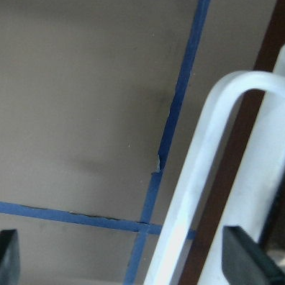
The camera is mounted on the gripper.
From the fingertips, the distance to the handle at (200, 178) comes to 49 mm.
